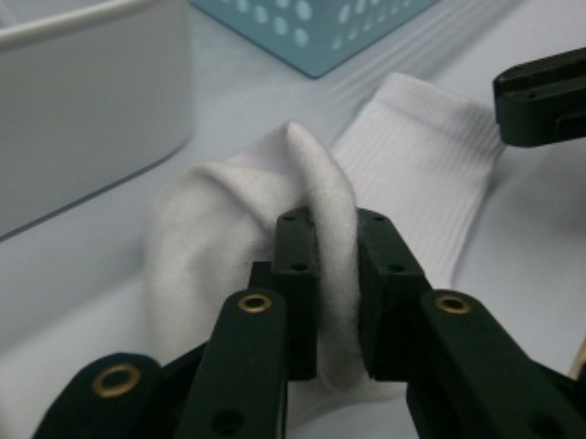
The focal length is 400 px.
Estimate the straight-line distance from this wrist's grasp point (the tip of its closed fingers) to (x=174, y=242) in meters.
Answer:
0.044

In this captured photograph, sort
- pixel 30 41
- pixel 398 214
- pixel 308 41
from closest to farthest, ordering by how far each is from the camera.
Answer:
pixel 30 41 < pixel 398 214 < pixel 308 41

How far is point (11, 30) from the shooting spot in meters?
0.103

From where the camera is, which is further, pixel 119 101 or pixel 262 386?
pixel 119 101

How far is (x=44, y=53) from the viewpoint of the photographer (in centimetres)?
11.2

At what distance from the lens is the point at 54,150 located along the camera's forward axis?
139 millimetres

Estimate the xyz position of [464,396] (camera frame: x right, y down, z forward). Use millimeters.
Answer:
(23, 23, 52)

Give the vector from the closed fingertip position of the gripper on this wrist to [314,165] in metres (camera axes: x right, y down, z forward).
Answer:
(-0.003, -0.024, 0.008)

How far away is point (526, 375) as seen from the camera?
0.053 m

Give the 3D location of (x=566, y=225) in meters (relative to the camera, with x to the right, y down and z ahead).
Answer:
(0.135, 0.003, 0.196)

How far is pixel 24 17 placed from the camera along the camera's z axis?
16.9cm

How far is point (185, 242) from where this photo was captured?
0.379ft

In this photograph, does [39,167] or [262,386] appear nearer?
[262,386]

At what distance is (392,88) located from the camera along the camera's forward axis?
0.219 metres

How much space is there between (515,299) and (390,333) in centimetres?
12.3

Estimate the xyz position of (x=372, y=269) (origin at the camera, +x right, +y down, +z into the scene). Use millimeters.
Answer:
(16, 10, 81)

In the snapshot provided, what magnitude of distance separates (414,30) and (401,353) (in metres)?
0.267

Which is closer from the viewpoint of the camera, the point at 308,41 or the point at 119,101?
the point at 119,101

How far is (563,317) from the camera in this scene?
0.552 ft

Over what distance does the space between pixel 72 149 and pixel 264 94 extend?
0.111 meters

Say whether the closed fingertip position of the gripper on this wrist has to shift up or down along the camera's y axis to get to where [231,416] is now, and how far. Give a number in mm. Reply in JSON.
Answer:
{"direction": "down", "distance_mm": 17}

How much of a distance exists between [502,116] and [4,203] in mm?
191

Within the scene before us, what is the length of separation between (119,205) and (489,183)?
7.04 inches

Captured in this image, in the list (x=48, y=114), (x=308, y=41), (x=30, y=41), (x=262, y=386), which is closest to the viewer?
(x=262, y=386)

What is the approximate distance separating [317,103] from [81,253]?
0.142 metres

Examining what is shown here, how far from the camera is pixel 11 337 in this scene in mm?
137

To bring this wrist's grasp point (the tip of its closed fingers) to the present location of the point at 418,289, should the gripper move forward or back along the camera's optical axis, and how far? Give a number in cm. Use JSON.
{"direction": "back", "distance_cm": 3.8}
